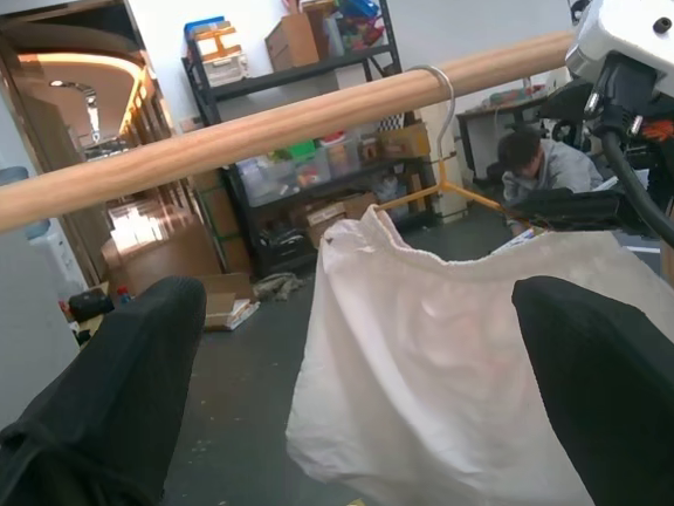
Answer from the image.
Locate a wooden rail with one point. [242, 132]
Estimate depth: the spot at pixel [605, 254]. [centimetres] approximately 28.4 cm
